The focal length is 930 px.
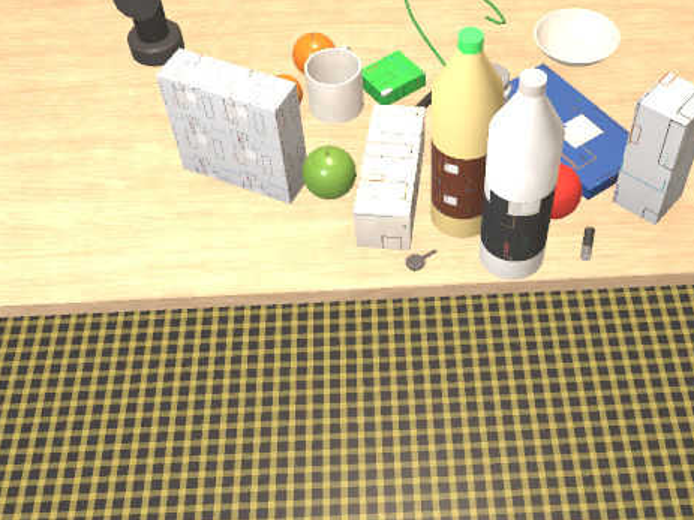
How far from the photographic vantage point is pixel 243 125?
4.121 feet

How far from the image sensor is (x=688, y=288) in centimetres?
205.9

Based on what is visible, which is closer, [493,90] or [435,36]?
[493,90]

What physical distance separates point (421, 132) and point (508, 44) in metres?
0.316

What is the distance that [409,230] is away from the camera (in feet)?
4.089

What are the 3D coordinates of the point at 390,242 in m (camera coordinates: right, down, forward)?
(0.060, -0.024, 1.270)

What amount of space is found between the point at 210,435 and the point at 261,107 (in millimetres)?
912

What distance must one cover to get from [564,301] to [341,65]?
34.43 inches

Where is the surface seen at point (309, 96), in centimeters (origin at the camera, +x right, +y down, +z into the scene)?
(-5.6, -24.8, 143.3)

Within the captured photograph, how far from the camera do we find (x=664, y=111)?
1.147m

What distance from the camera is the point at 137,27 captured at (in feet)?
4.975

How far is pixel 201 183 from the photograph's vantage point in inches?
54.43

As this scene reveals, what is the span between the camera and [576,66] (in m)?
1.466

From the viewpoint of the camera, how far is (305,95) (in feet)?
4.878

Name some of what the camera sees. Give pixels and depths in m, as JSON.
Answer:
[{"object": "mug", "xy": [335, 96], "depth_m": 1.399}, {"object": "bottle", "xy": [462, 135], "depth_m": 1.135}]

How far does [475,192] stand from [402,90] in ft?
1.009
